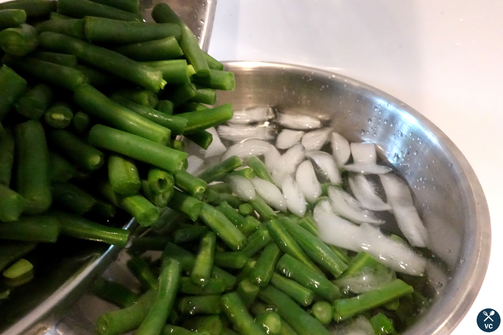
Guess how far the trimmed green bean at (103, 59) is from the lens. In centimetres, please. Leave out the unit. -> 19.9
Could you work out the distance between point (66, 210) and the trimmed green bean at (103, 59)? In centimetres, please. Leave out the unit. -> 5.9
Tell me how far into the scene point (40, 73) sits, measured from the camera. In centimetres, please. Leave out the unit. -> 19.4
Say the depth of point (66, 210). In centimetres, please. Leave out the unit. -> 19.5
Estimate the camera's range to point (122, 41). In centimetres, please. Leave out the unit. -> 20.6
what depth is point (214, 178) at
In centimetres, please. Leave out the unit. -> 26.9
Point (40, 73) from point (214, 178), distance? In centimetres, please. Leave out the unit. -> 10.5
